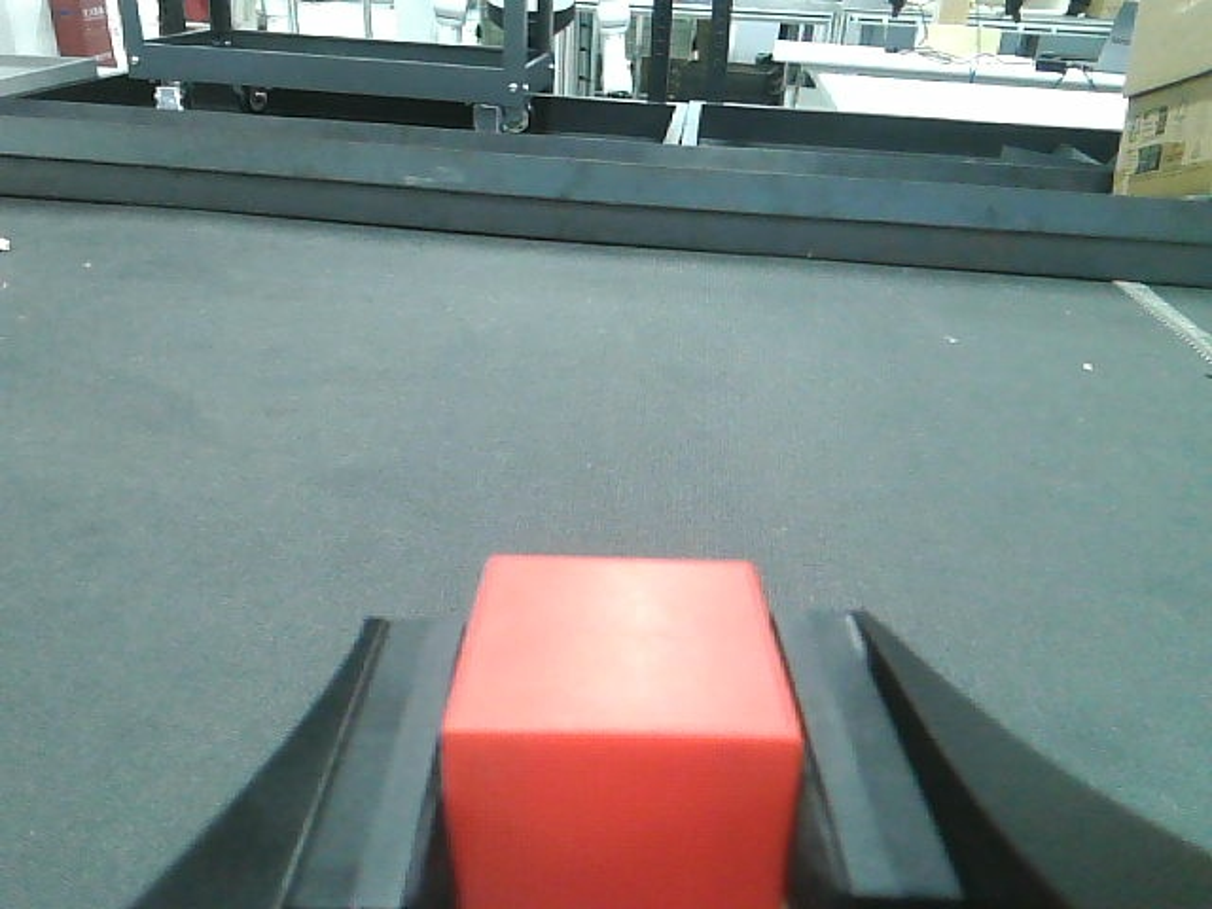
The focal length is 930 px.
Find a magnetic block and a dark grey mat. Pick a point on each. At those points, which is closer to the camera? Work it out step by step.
Magnetic block: pixel (623, 728), depth ~ 8.6 cm
Dark grey mat: pixel (570, 362), depth ~ 67.8 cm
Compare the depths: 8.6 < 67.8
Answer: magnetic block
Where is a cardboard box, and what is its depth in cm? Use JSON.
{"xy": [1165, 124], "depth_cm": 92.2}
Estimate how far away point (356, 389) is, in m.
0.623
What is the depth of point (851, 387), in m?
0.665
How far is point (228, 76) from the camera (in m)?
1.613
